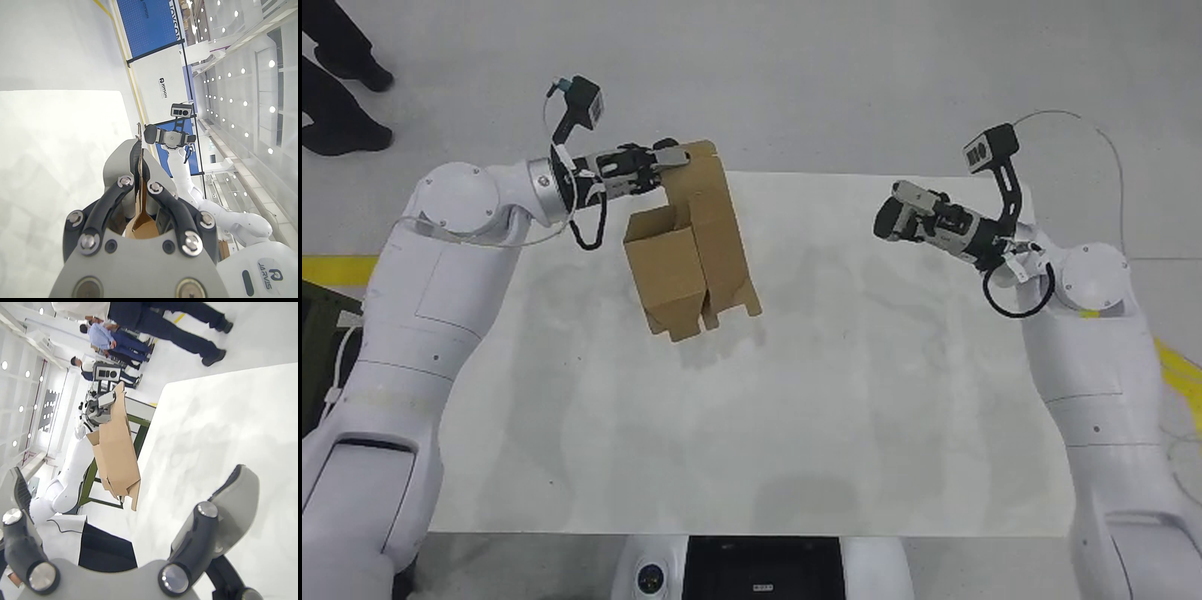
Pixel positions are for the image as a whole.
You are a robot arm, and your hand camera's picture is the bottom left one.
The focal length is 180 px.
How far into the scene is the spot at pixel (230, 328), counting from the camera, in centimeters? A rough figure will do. That's 143 centimeters.
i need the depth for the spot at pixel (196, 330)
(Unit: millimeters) Depth: 1948 millimeters.
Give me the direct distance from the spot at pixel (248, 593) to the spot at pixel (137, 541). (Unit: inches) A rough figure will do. Straight line: 23 inches.
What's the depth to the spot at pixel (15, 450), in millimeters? It's roughly 5785 millimeters from the lens.
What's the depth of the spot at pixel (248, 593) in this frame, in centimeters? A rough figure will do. I'd estimate 7 centimeters.
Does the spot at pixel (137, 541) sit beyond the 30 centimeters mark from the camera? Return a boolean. True
